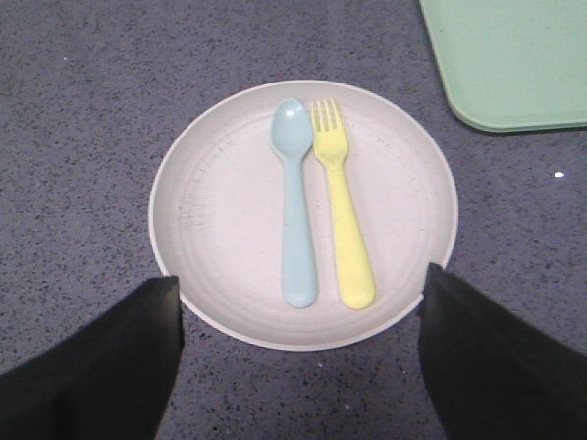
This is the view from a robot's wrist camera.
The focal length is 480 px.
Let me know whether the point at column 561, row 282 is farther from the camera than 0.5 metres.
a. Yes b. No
b
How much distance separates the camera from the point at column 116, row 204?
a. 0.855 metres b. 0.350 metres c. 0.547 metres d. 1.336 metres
b
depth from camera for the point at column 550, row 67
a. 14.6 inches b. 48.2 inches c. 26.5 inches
a
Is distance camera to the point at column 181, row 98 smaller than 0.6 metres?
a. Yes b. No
a
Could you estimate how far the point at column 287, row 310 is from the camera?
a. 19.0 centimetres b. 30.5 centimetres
b
